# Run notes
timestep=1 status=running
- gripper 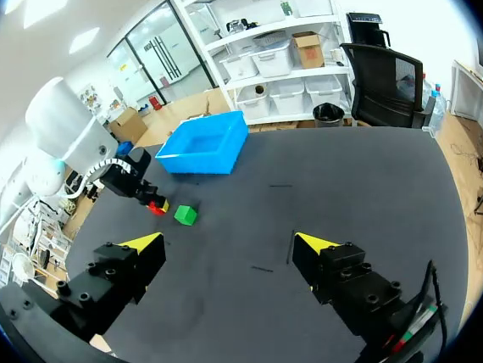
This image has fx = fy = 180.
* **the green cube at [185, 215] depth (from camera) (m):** 0.34
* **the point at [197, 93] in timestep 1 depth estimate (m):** 3.30
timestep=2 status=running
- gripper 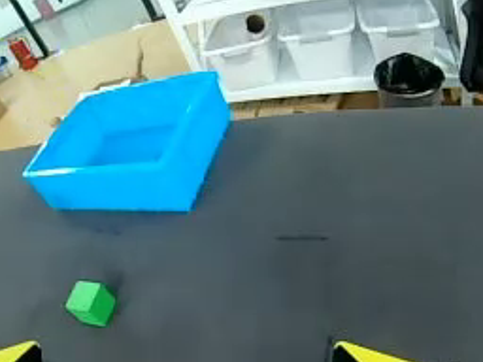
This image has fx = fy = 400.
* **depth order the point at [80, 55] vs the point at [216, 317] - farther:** point at [80, 55]
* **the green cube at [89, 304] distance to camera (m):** 0.32
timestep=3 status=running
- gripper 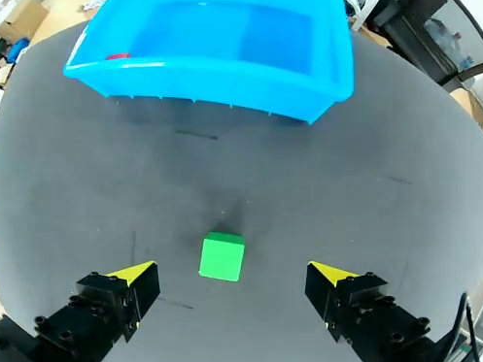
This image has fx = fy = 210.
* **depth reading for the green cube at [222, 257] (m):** 0.14
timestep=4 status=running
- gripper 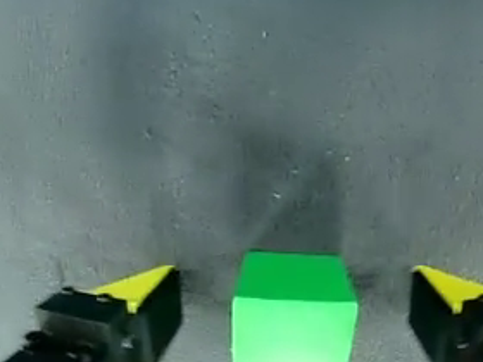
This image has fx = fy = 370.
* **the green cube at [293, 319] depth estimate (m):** 0.08
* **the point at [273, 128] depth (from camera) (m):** 0.09
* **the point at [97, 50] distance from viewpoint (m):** 0.10
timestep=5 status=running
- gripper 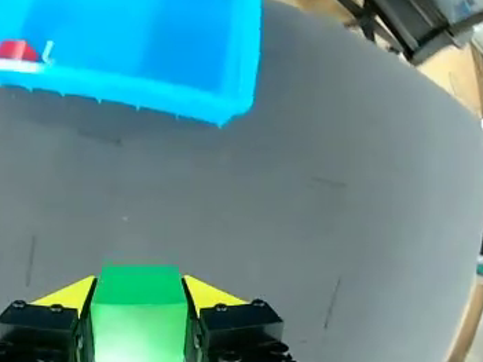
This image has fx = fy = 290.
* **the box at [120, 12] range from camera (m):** 0.22
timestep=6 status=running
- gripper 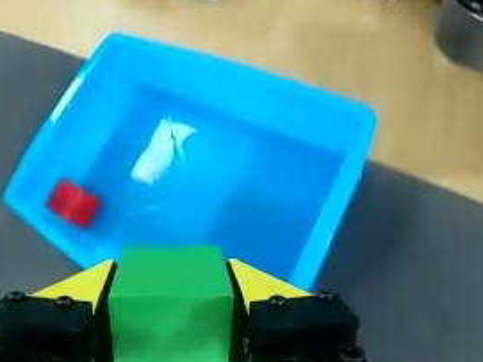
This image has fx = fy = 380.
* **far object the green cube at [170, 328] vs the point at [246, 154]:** point at [246, 154]
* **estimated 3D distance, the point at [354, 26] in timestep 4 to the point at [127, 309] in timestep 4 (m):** 0.09
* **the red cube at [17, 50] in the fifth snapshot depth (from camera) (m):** 0.17
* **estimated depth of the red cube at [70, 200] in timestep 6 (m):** 0.28
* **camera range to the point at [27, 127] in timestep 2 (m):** 2.59
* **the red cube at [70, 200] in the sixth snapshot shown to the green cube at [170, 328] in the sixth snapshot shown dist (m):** 0.22
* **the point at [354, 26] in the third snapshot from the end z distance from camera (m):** 0.09
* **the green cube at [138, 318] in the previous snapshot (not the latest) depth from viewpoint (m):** 0.09
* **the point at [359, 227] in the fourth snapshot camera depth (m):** 0.10
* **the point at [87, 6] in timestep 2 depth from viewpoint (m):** 3.43
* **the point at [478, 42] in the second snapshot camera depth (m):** 0.91
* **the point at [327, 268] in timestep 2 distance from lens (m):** 0.31
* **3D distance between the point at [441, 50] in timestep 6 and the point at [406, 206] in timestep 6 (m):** 1.11
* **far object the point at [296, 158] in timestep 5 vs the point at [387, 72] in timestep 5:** point at [387, 72] in timestep 5
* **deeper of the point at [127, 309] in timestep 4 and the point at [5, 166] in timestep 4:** point at [5, 166] in timestep 4
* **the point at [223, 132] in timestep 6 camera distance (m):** 0.31
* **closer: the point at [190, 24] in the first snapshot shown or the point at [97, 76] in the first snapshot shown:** point at [190, 24] in the first snapshot shown
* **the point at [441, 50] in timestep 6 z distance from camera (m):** 1.11
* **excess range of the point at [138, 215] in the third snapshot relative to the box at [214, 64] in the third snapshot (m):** 0.06
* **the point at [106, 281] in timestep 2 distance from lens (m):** 0.37
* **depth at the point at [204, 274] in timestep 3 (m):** 0.14
